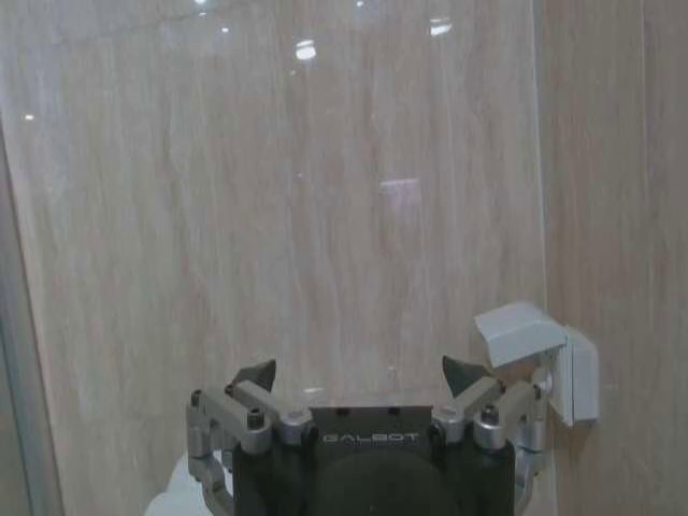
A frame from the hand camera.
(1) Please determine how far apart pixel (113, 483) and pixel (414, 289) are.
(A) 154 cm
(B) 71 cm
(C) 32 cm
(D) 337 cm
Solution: B
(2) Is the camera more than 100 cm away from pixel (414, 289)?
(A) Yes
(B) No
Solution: B
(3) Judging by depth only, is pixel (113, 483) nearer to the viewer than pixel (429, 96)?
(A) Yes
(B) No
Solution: B
